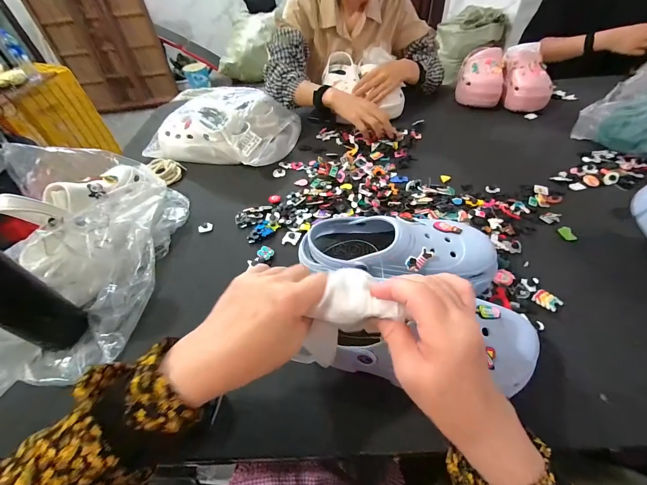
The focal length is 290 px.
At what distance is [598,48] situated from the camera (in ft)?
3.18

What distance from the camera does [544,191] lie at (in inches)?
22.21

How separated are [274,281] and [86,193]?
44.4cm

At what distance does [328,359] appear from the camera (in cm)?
29.8

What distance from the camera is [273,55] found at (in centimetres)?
79.7

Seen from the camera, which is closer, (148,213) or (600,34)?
(148,213)

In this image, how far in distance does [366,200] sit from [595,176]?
47.8 centimetres

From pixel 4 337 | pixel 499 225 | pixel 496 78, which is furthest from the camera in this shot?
pixel 496 78

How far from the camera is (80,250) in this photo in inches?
17.44

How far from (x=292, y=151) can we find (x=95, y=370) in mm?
622

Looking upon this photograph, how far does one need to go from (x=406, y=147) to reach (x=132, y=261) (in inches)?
24.47

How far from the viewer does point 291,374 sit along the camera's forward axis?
1.401 feet

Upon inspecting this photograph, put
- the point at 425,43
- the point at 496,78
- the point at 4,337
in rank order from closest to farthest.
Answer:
the point at 4,337 → the point at 496,78 → the point at 425,43

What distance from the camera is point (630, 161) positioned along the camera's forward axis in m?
0.61

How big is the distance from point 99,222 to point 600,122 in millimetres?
1034

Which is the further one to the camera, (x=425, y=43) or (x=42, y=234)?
(x=425, y=43)

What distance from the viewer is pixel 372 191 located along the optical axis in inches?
23.33

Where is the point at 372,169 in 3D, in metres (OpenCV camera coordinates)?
(0.110, -0.164, 0.640)

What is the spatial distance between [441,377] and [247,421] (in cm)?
31.4

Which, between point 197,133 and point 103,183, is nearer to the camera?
point 103,183

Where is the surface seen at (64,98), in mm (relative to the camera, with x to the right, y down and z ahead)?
(-1694, -949, 1884)

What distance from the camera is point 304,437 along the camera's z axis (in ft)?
1.39

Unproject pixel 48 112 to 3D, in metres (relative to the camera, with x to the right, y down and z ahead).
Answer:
(-1.790, -0.850, 1.871)
